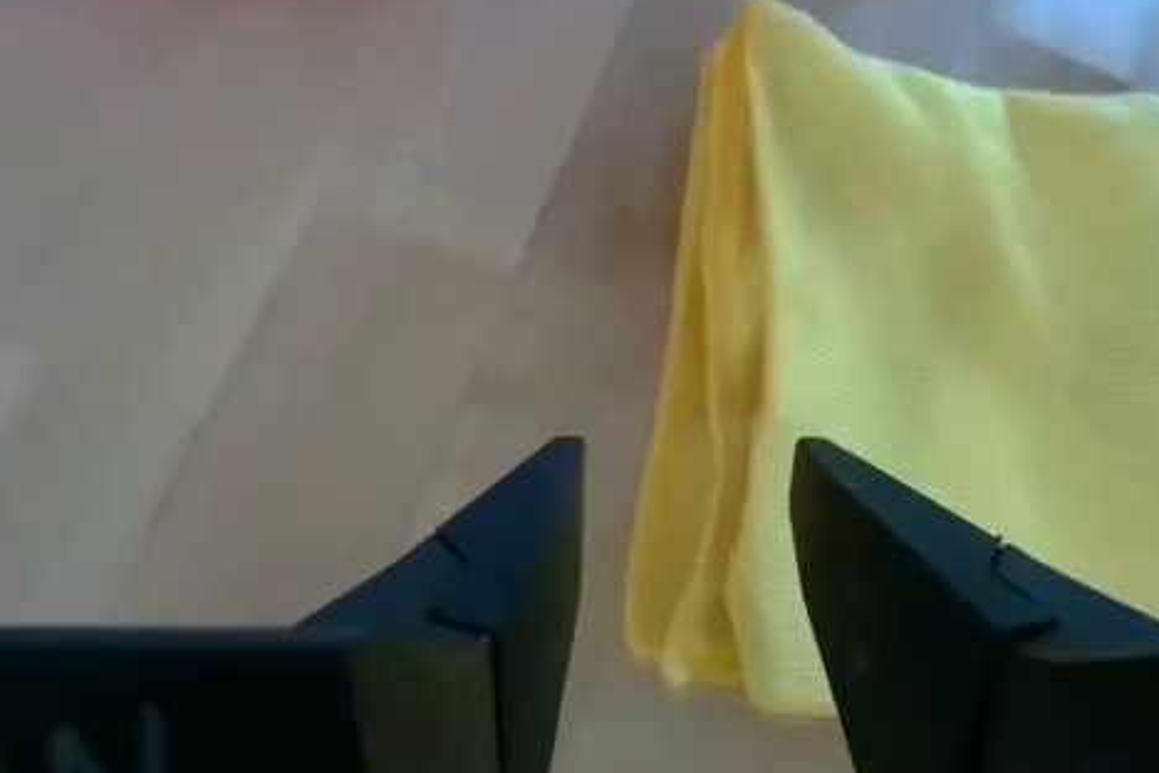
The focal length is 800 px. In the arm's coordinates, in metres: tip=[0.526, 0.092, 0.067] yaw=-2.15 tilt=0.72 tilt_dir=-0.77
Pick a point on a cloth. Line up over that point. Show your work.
Cloth: at (962, 360)
Where the gripper would land: (623, 537)
Gap right in the image ~ 0.074 m
Gap up in the image ~ 0.038 m
Image right, in the arm's axes = (cos(yaw), sin(yaw)) = (cos(-2.15), sin(-2.15)) = (-0.547, -0.837)
Image up, in the arm's axes = (-sin(yaw), cos(yaw)) = (0.837, -0.547)
Move = gap right * image right + gap up * image up = 0.074 * (-0.547, -0.837) + 0.038 * (0.837, -0.547) = (-0.009, -0.083) m
Goal = tip + move = (0.526, 0.092) + (-0.009, -0.083) = (0.517, 0.009) m
Distance to move = sqrt((-0.009)**2 + (-0.083)**2) = 0.083 m
Already lined up (within 0.02 m)? 0.083 >= 0.02, so no
